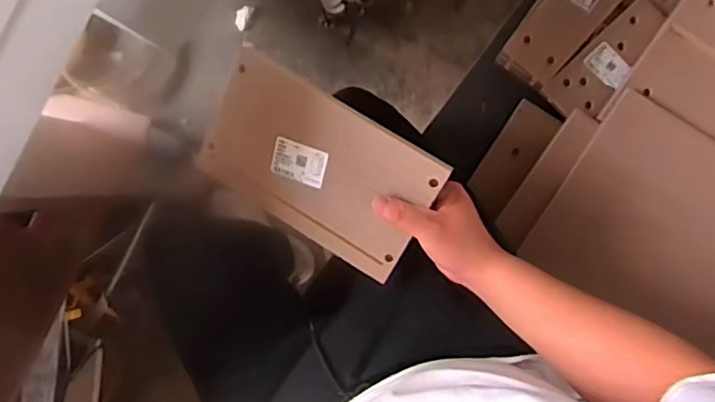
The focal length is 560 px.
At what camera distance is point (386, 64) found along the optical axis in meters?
1.29

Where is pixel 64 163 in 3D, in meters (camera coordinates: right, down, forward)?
(-0.674, -0.086, 1.288)

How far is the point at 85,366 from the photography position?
119.8cm

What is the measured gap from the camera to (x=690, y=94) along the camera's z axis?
2.485 ft

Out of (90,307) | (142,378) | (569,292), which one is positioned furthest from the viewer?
(142,378)

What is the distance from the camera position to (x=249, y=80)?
590 millimetres

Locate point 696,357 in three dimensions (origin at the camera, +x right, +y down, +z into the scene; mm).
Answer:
(287, 133, 474)

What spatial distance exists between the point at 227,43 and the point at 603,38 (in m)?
0.82

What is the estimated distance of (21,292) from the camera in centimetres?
83.0

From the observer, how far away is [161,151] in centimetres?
133.0

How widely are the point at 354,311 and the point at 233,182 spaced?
7.74 inches

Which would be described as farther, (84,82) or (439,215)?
(84,82)

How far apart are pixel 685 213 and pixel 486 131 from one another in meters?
0.29

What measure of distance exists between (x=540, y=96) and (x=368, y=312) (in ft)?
1.36

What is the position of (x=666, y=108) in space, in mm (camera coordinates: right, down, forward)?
(409, -122, 743)

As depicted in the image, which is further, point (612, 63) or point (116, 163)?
point (116, 163)

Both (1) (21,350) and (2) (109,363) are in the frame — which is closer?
(1) (21,350)

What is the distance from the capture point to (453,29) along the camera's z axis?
4.223 feet

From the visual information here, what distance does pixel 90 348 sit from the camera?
1242 millimetres

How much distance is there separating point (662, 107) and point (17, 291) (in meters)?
0.94

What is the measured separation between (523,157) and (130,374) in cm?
106.2

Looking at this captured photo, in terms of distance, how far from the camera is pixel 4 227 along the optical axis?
79.6cm

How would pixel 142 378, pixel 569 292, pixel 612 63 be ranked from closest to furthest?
1. pixel 569 292
2. pixel 612 63
3. pixel 142 378
